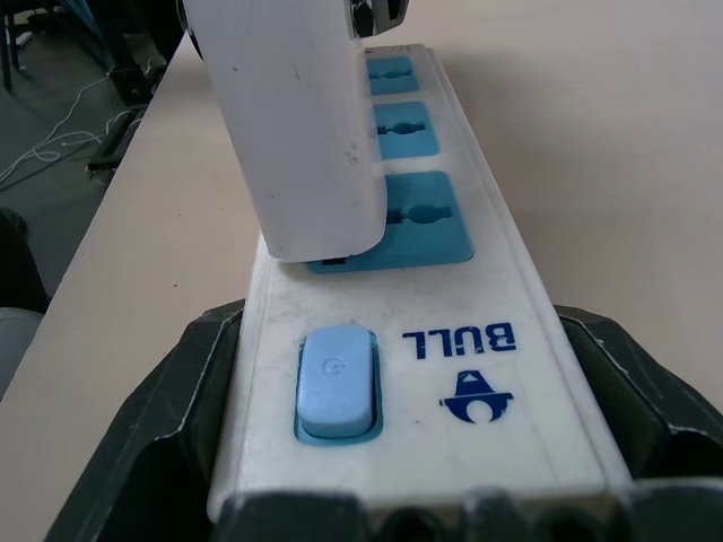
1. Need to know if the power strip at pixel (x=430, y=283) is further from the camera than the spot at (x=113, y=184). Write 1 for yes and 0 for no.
0
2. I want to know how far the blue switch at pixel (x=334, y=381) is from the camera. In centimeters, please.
6.6 centimeters.
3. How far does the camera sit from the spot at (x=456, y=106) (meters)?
0.133 meters.
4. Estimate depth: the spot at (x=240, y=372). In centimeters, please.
7.0 centimeters.
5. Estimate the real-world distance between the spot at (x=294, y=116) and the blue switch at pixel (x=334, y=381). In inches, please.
1.6 inches.
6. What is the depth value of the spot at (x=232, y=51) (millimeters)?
63 millimeters.
